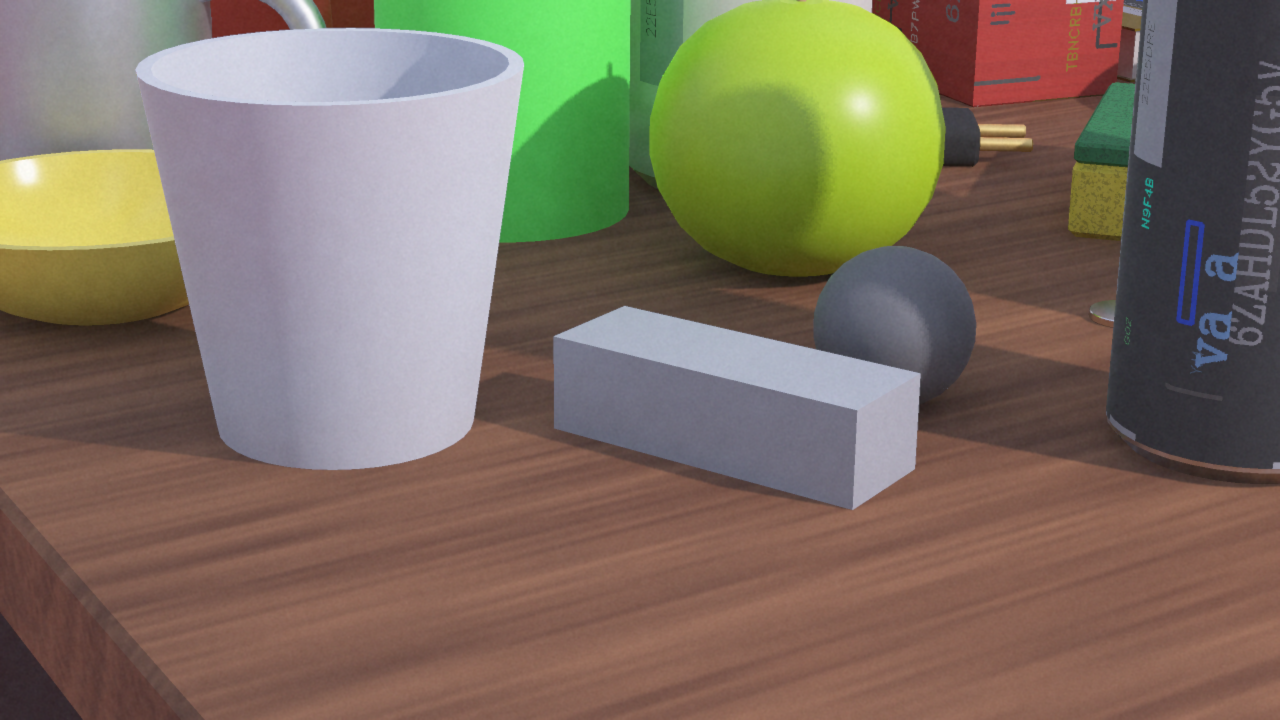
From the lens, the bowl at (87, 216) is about 55.3 cm away.
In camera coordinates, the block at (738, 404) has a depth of 41.3 cm.
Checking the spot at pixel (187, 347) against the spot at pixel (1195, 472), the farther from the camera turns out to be the spot at pixel (187, 347).
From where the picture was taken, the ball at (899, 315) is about 43.6 cm away.
